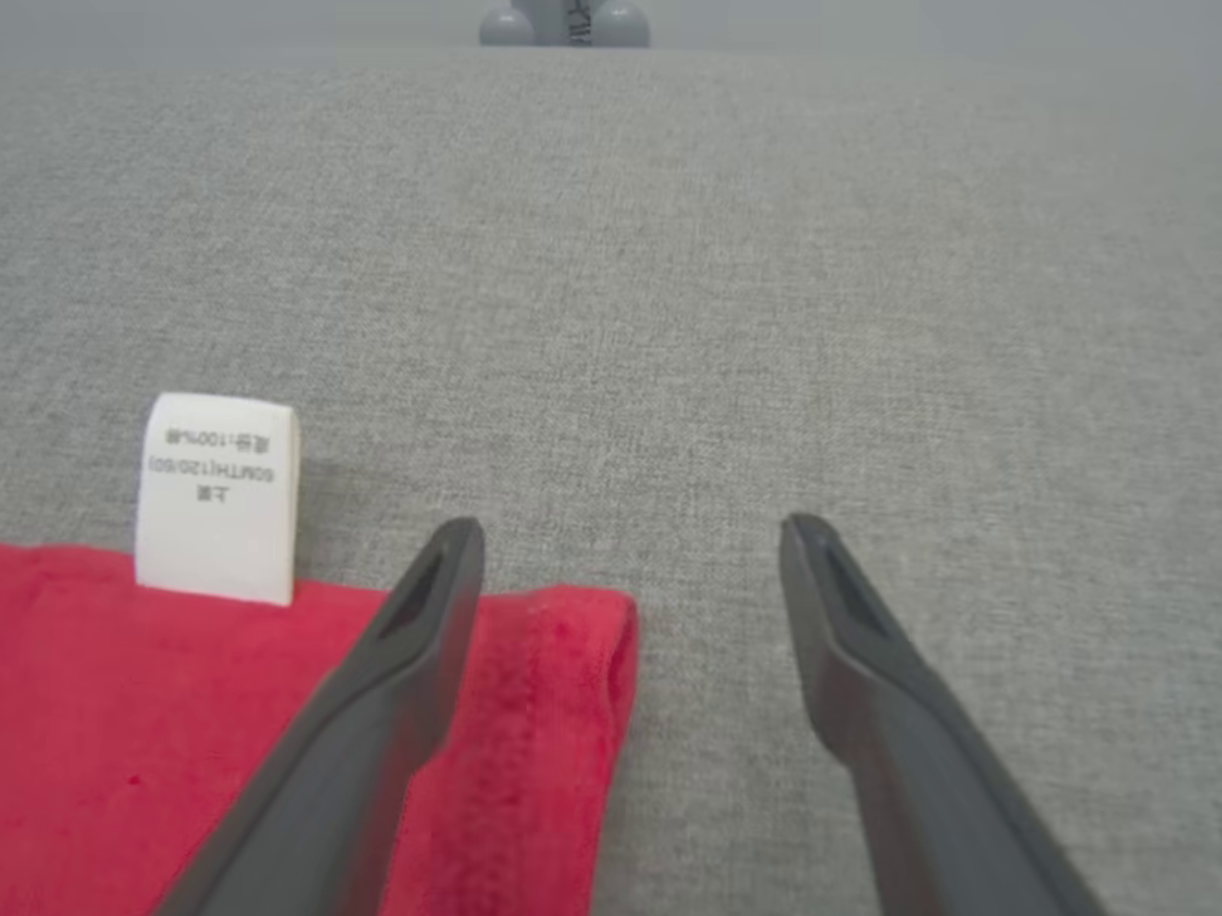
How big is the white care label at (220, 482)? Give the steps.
Real span ≈ 3.2 cm
Edges: (211, 593), (227, 397)
Span in pixels = sqrt((227 - 211)^2 + (593 - 397)^2) = 197 px
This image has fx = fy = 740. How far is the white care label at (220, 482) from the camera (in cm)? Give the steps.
Depth = focal length * real span / span in pixels = 740 * 3.2 / 197 = 12.0 cm
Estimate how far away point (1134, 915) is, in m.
0.095
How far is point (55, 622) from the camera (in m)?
0.118
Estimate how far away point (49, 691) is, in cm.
11.2
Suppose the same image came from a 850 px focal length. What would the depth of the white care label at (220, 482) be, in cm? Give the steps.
Depth = focal length * real span / span in pixels = 850 * 3.2 / 197 = 13.8 cm
